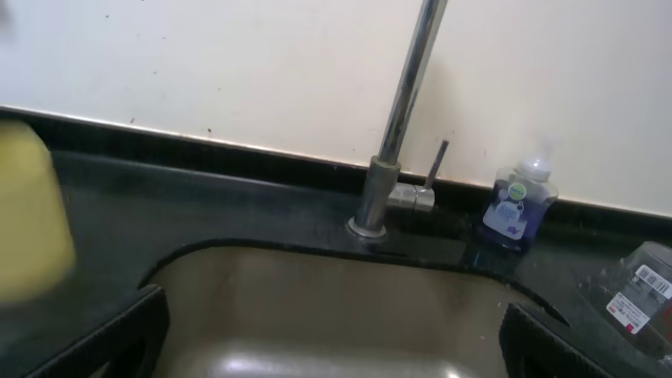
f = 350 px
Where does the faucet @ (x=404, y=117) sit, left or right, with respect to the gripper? Easy: right.
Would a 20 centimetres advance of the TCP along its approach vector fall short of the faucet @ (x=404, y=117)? Yes
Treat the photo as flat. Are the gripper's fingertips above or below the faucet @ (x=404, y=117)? The gripper's fingertips appear below the faucet @ (x=404, y=117) in the photo.
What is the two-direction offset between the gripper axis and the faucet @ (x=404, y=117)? The in-plane displacement from the gripper axis to the faucet @ (x=404, y=117) amounts to 6.9 centimetres right and 2.9 centimetres down.
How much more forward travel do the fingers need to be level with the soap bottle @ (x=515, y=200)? 30.9 centimetres or so.
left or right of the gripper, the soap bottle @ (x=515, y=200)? Right, no doubt.
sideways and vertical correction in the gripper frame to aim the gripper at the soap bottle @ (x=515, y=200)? It's 22.3 centimetres right and 14.1 centimetres down in the gripper's frame.
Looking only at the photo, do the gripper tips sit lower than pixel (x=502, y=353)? No.
